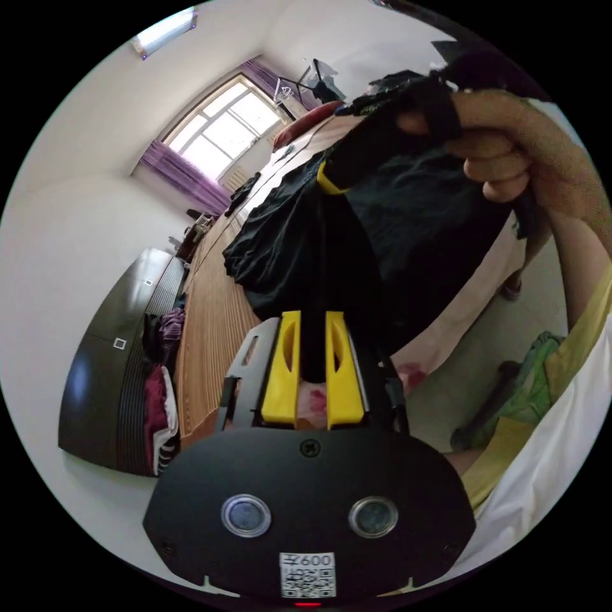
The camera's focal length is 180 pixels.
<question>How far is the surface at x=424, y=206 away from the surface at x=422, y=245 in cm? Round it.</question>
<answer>Just about 7 centimeters.</answer>
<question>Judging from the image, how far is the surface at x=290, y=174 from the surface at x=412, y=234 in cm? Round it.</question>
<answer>They're about 67 centimeters apart.</answer>
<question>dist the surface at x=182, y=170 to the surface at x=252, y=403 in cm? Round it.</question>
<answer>~468 centimeters</answer>
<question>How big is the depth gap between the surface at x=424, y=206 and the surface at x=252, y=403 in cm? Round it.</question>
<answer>13 centimeters farther.</answer>
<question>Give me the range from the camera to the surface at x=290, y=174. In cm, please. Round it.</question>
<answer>Approximately 62 centimeters.</answer>
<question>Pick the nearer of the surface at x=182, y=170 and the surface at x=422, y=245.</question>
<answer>the surface at x=422, y=245</answer>
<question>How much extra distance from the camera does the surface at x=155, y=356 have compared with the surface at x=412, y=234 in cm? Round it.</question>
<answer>53 centimeters farther.</answer>
